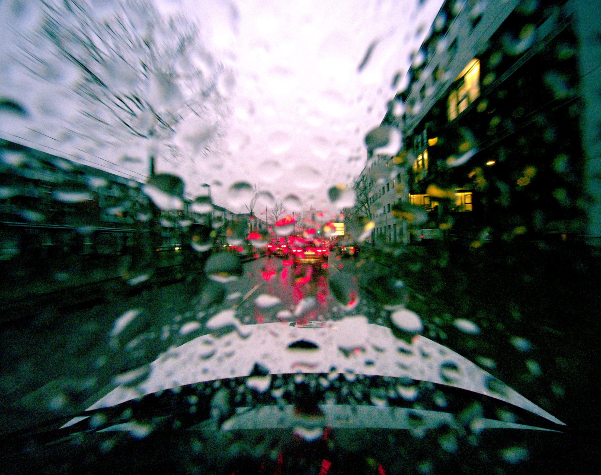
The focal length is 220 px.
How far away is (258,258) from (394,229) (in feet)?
79.1

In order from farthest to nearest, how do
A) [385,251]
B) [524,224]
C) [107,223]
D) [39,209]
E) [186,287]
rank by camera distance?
[107,223], [39,209], [524,224], [385,251], [186,287]

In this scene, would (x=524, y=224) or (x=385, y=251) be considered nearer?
(x=385, y=251)

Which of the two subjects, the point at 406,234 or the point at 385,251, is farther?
the point at 406,234

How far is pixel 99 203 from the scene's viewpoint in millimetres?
42347

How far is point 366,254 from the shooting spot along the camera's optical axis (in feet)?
60.6

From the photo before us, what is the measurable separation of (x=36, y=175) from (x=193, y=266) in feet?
137

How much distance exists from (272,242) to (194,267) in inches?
364

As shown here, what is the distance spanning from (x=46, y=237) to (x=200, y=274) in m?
13.9

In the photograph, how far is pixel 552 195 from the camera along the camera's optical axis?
96.4 feet

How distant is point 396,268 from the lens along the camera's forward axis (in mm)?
10239

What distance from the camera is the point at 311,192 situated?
1808 inches

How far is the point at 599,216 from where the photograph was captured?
30.0ft

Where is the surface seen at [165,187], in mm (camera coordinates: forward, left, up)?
(9738, 6044, 2089)

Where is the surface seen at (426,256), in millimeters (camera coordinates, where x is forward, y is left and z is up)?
(13079, -7096, -1145)

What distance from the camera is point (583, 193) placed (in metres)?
9.59

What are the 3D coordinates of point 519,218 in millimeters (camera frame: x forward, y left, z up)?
(29724, -28367, 2351)

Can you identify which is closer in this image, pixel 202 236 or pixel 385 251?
pixel 202 236

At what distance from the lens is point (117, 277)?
23.0ft

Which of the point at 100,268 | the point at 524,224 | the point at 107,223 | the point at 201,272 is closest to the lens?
the point at 100,268

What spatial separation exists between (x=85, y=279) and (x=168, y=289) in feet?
6.55

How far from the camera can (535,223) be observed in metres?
29.5

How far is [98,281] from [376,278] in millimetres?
8641
